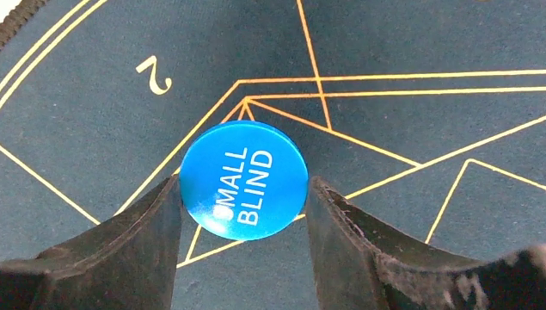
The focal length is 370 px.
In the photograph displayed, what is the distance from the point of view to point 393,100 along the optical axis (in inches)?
6.53

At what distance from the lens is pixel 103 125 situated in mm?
167

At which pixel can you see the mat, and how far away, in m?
(411, 5), 0.157 m

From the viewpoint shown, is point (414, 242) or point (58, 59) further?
point (58, 59)

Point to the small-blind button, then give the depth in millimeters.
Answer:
[243, 160], 140 millimeters

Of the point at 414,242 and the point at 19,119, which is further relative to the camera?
the point at 19,119

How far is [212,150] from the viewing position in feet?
0.46

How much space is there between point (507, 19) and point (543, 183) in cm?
7.5

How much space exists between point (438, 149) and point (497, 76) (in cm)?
3.9

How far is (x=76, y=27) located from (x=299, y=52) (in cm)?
10.1

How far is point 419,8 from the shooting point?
0.515 feet

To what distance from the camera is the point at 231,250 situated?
0.18 metres

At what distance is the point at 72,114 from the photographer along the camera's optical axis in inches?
6.53

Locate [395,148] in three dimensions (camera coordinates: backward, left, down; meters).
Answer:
(-0.171, -0.055, -0.003)

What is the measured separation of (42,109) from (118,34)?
0.05 metres

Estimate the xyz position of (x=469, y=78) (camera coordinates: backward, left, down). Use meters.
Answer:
(-0.164, -0.084, -0.033)

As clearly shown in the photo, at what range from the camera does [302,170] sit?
142mm

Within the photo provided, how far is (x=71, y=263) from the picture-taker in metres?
0.06
